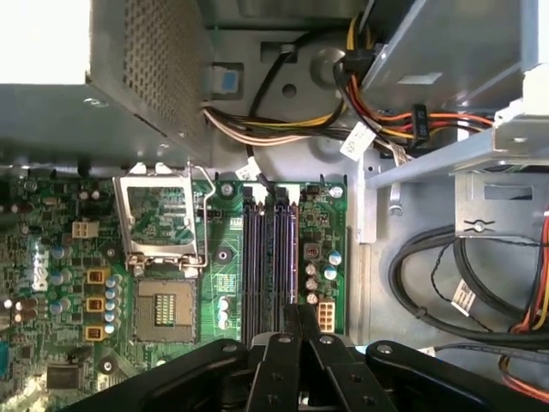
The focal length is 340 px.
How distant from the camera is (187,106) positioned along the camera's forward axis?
175mm

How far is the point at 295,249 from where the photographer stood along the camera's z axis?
0.214 meters

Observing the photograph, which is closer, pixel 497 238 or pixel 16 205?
pixel 497 238

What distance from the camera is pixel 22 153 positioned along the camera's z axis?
0.190 m

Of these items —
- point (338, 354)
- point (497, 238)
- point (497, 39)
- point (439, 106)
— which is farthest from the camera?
point (439, 106)

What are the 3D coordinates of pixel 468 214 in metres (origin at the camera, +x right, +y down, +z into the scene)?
(0.104, 0.002, 0.181)

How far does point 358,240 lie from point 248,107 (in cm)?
11.9

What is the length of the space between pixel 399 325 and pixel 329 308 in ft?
0.198

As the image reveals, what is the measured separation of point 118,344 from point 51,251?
7.7 cm

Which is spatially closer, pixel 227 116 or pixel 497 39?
pixel 497 39

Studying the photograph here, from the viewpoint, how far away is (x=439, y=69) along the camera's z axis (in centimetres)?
15.7

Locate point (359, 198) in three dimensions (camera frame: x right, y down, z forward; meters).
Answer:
(0.058, -0.008, 0.231)

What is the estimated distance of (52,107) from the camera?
102mm

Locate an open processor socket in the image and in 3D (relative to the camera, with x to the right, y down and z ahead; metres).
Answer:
(162, 300), at (-0.074, 0.060, 0.223)

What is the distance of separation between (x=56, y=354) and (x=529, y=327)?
0.296 m

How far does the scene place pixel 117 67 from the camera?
3.81 inches

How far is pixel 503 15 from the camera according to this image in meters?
0.113

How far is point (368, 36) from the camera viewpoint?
183 mm
